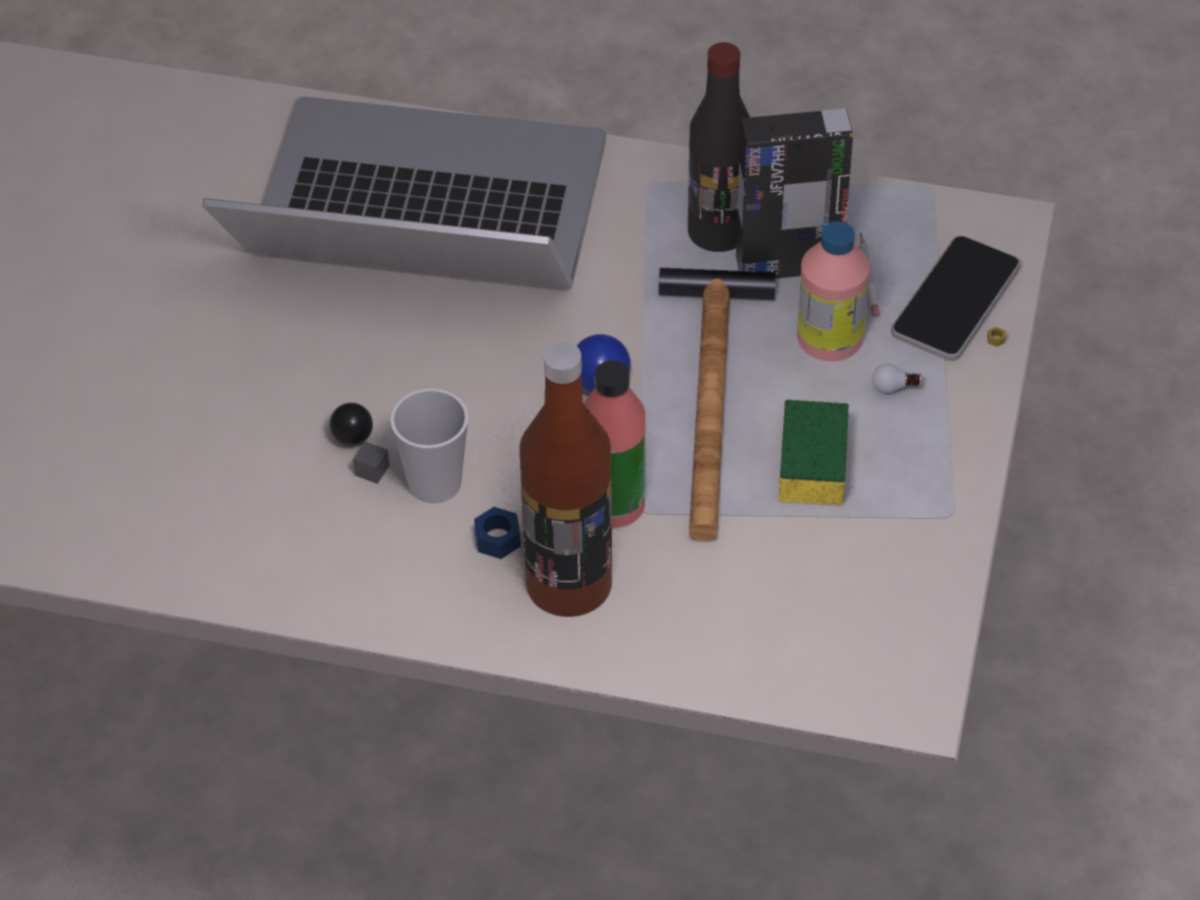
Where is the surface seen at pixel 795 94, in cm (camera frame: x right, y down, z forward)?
(25.9, -47.1, 385.1)

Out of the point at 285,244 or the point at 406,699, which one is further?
the point at 406,699

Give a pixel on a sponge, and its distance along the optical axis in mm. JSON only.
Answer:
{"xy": [814, 452], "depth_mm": 2593}

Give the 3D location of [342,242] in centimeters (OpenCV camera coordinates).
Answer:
(-23.8, -19.2, 269.2)

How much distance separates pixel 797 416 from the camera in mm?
2620

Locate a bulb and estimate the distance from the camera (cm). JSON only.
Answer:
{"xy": [893, 378], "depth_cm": 266.9}

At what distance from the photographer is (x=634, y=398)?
2.497m

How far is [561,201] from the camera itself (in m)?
2.833

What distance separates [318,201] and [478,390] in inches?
11.18

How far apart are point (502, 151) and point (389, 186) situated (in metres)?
0.120

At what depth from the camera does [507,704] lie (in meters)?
3.235

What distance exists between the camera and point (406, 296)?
2.773 meters

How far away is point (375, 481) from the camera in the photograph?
2.626m

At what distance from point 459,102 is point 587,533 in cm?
150.8

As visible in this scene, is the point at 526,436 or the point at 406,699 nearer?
the point at 526,436

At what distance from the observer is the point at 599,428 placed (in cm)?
239.7

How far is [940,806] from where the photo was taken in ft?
10.317

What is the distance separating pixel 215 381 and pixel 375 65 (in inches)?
50.04

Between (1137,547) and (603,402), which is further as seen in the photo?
(1137,547)
